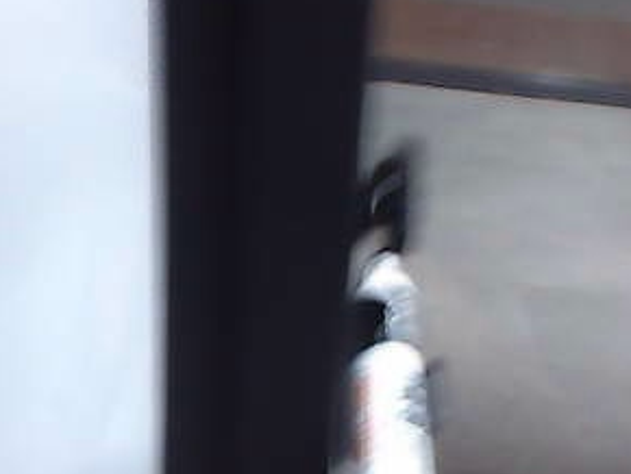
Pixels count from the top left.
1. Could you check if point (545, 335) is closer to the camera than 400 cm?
yep
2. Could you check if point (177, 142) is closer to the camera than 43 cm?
yep
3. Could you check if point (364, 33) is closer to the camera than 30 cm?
yep
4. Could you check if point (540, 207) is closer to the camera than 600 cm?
yep
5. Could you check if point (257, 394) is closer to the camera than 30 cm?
yep
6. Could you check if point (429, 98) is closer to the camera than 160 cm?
nope
